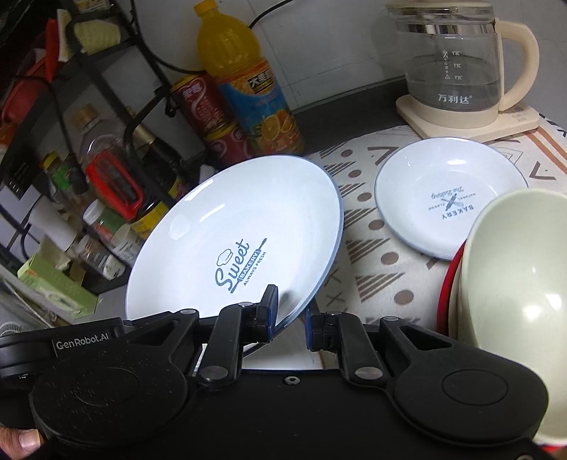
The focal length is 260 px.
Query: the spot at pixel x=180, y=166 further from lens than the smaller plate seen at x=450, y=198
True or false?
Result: True
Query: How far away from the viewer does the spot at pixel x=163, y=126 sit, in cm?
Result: Approx. 36.5 cm
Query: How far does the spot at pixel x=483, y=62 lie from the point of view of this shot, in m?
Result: Approx. 0.199 m
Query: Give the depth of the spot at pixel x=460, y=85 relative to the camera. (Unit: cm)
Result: Approx. 22.7 cm
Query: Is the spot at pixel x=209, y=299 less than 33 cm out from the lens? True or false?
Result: True
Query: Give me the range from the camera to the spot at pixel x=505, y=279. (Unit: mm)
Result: Approx. 140 mm
